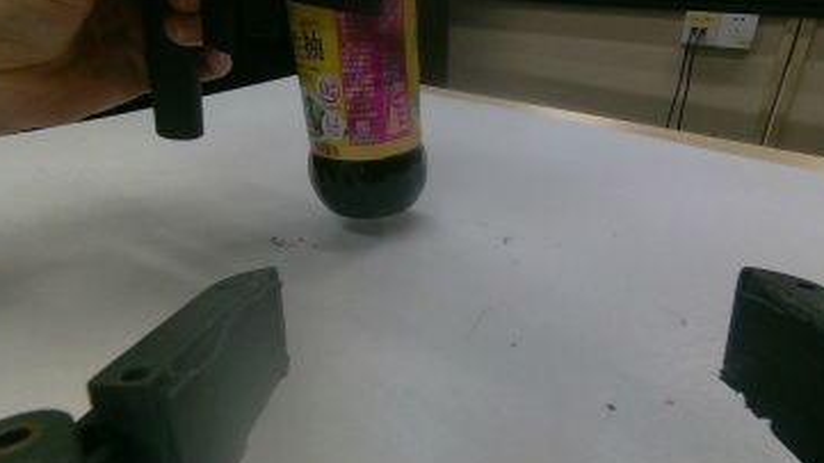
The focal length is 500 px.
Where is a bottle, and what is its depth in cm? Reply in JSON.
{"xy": [352, 17], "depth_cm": 22.2}
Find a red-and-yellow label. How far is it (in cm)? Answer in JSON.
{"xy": [354, 51], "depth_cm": 22.9}
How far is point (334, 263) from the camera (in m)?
0.266
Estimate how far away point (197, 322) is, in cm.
7.3
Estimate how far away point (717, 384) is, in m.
0.188
